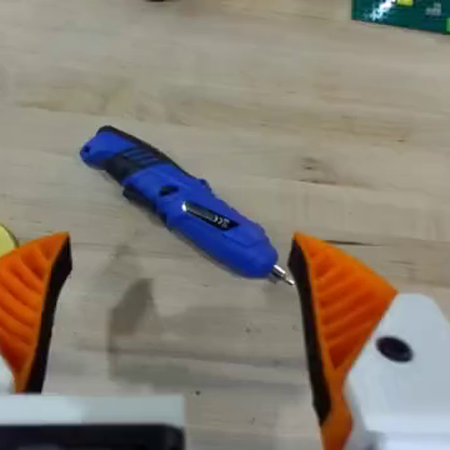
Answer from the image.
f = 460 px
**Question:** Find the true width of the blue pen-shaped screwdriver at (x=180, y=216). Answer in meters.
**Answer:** Probably around 0.054 meters.

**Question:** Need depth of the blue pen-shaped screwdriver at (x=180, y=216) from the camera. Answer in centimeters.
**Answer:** Close to 40.5 centimeters.

